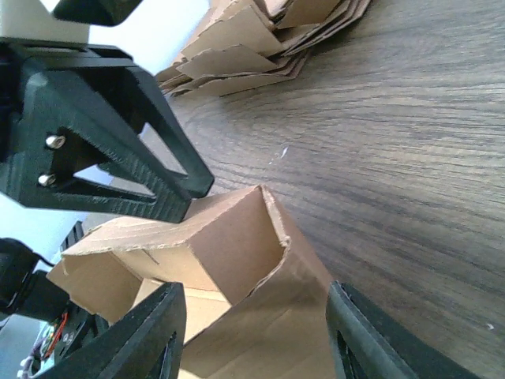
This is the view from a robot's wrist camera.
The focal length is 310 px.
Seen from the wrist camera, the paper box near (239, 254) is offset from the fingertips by 0.7 centimetres left.
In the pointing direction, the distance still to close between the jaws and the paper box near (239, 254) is 3.1 centimetres.
